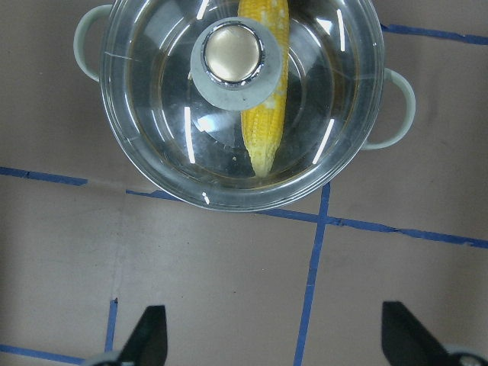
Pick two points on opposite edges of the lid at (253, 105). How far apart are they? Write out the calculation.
True size ≈ 23.2 cm
Opposite edges: (105, 105), (378, 105)
Size in pixels = 378 - 105 = 273 px
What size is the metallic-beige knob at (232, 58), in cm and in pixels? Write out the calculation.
True size ≈ 3.7 cm
Opposite edges: (232, 24), (232, 81)
Size in pixels = 81 - 24 = 57 px
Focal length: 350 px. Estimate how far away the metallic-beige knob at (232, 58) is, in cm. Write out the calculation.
Distance = focal length · true size / size in pixels = 350 · 3.7 / 57 = 22.7 cm
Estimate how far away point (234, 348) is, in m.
0.450
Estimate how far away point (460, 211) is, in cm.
42.4
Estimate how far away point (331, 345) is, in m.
0.442
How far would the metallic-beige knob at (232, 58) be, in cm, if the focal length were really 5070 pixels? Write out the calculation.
Distance = focal length · true size / size in pixels = 5070 · 3.7 / 57 = 329.1 cm
